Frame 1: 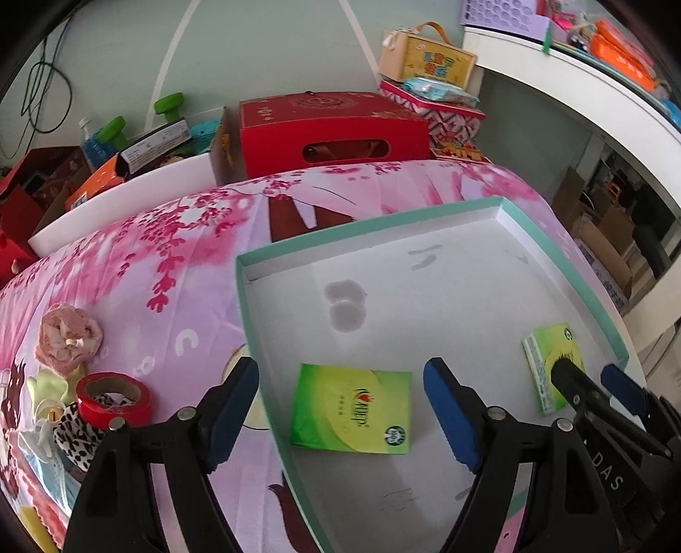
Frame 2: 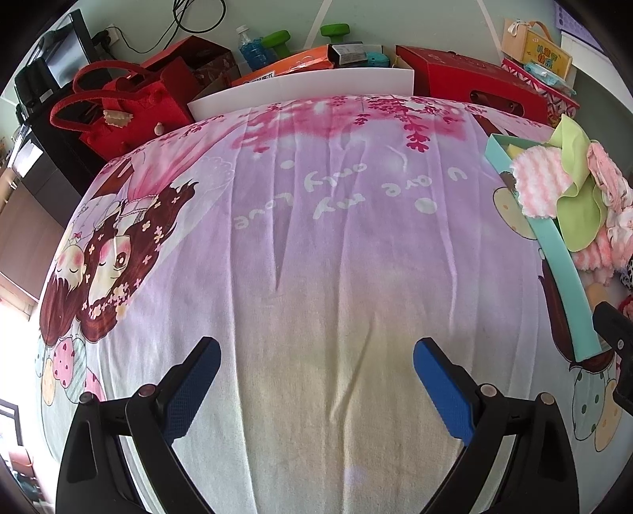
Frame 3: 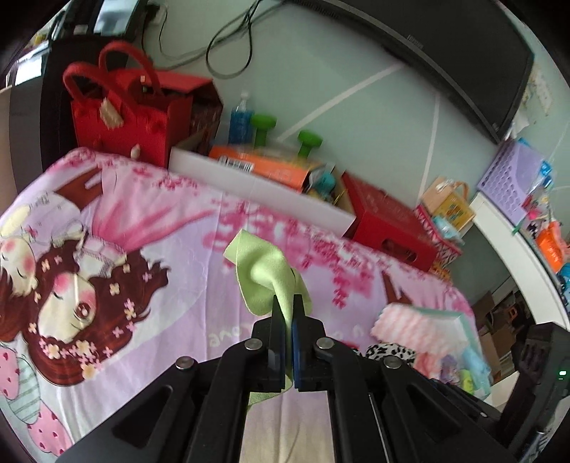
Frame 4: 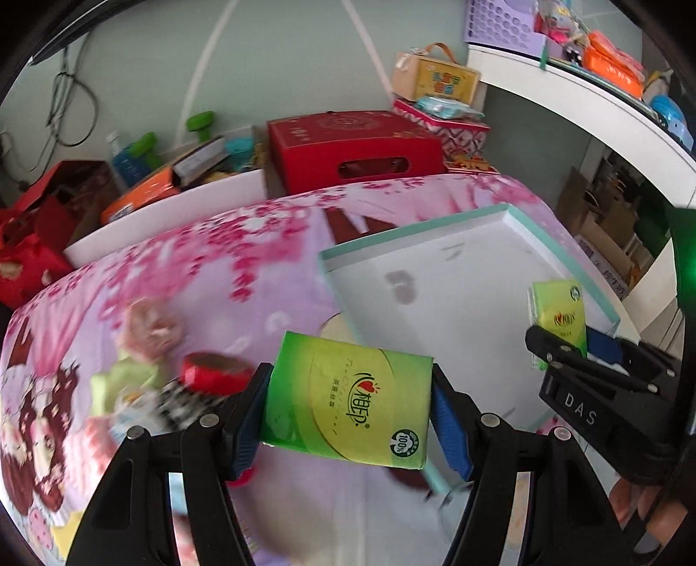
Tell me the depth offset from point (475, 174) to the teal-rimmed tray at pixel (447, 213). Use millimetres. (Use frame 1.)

-99

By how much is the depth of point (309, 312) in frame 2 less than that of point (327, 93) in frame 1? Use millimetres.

325

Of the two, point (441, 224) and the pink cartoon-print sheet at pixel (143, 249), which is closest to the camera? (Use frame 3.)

pink cartoon-print sheet at pixel (143, 249)

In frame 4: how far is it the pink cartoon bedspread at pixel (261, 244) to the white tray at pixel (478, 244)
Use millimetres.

269

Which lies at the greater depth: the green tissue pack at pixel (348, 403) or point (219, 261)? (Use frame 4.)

point (219, 261)

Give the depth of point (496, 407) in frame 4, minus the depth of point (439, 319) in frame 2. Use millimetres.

55

